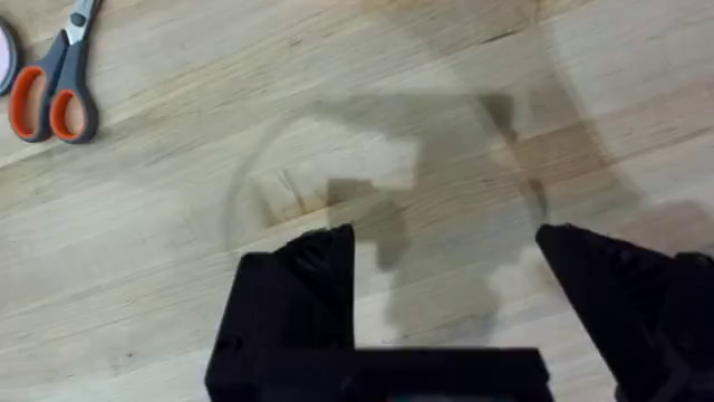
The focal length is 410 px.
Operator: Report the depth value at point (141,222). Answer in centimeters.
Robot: Approximately 38.6 centimeters
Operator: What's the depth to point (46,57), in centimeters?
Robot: Approximately 36.3 centimeters
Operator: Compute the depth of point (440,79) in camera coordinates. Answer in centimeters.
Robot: Approximately 35.3 centimeters
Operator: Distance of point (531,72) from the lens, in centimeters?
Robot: Approximately 34.8 centimeters
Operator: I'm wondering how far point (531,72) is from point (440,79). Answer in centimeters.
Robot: Approximately 7.7 centimeters
